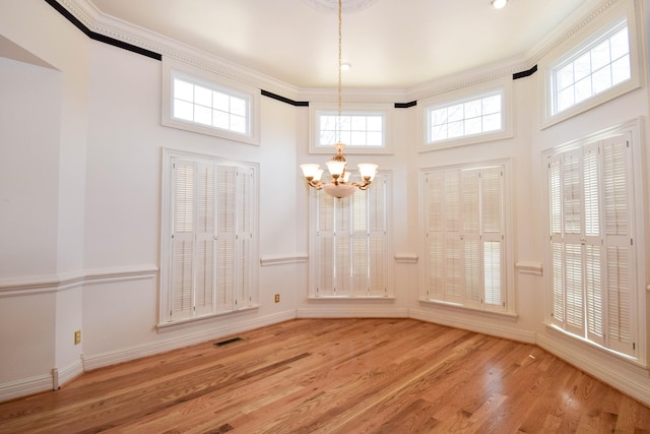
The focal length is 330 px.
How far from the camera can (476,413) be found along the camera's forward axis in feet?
7.97

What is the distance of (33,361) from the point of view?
106 inches

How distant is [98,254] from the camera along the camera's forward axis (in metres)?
3.18

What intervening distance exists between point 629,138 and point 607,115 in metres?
0.33

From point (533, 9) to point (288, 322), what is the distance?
454cm

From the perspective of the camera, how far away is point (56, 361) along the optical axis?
2785 mm

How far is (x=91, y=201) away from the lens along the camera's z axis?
3.15 m

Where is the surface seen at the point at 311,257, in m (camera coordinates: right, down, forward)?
(-0.20, 0.60, 4.86)

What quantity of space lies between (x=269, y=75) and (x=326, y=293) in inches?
125

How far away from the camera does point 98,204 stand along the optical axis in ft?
10.4

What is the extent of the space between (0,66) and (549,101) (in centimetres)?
516

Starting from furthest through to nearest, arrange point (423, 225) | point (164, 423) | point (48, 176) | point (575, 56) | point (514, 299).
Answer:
point (423, 225)
point (514, 299)
point (575, 56)
point (48, 176)
point (164, 423)

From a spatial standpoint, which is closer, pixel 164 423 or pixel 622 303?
pixel 164 423

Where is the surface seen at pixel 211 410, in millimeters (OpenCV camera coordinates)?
(-849, 1446, 2457)

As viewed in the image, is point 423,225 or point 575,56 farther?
point 423,225

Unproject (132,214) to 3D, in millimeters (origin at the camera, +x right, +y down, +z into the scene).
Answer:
(-1993, -21, 3395)

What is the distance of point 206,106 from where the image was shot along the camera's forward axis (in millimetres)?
4055

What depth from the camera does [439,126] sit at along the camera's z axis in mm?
4762

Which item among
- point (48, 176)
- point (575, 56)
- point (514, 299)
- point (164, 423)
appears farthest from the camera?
point (514, 299)

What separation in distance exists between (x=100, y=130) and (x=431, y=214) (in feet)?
13.4

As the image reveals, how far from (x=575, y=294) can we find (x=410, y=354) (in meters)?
1.73

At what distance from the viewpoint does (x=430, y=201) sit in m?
4.71

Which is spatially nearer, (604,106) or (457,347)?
(604,106)
